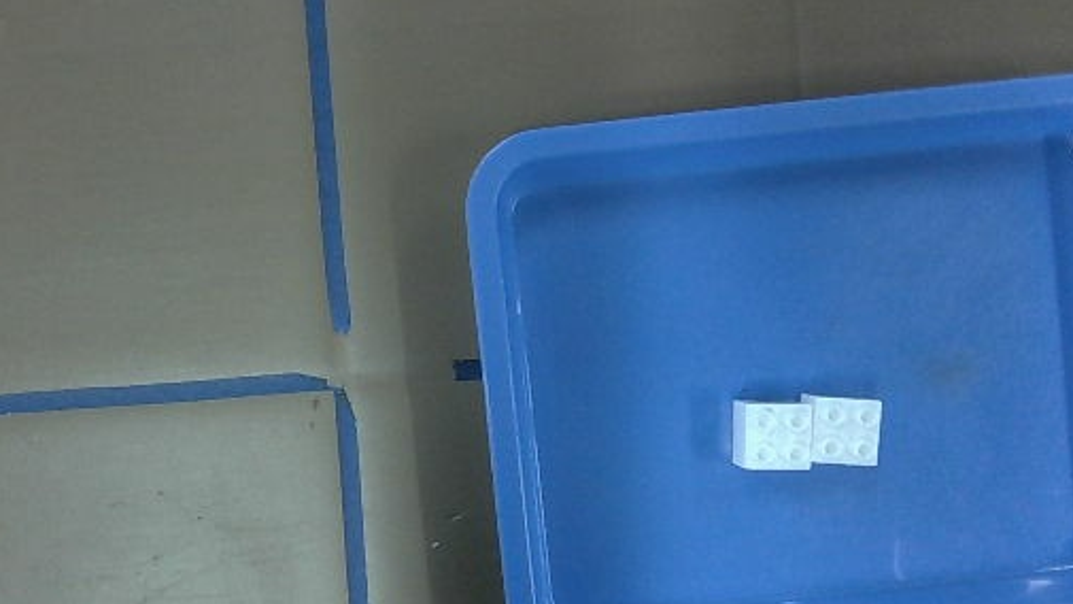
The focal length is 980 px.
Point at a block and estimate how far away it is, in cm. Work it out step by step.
Position in the image: (772, 434)
Edges: (734, 434), (810, 434)
Apparent size = 810 − 734 = 76 px
True size ≈ 3.6 cm
Depth = focal length × true size ÷ apparent size = 980 × 3.6 ÷ 76 = 46.4 cm
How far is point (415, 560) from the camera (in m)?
0.501
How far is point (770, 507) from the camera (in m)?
0.497
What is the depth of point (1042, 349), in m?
0.492
